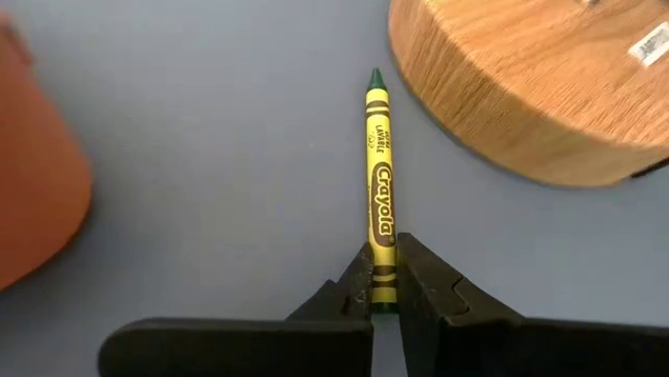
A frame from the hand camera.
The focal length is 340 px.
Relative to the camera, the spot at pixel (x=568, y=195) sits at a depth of 13.2 centimeters.
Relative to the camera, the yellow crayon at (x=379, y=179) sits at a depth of 11.2 centimeters.
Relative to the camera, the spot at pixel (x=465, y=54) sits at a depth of 10.7 centimeters.
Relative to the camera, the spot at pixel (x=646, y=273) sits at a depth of 12.4 centimeters.
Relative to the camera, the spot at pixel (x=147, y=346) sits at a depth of 3.6 centimeters.
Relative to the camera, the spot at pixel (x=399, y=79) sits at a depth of 14.0 centimeters.
